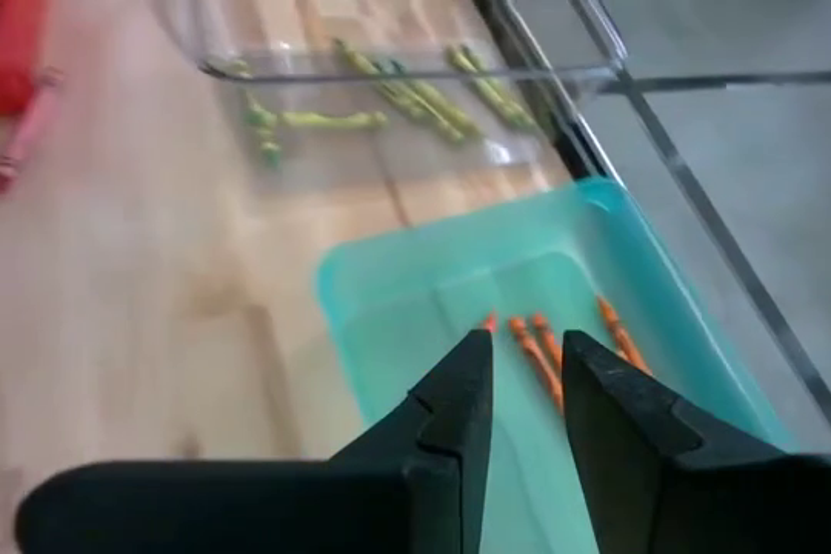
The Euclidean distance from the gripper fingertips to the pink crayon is 34 centimetres.
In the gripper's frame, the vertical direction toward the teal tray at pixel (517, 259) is down.
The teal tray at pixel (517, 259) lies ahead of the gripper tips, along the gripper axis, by 21 centimetres.
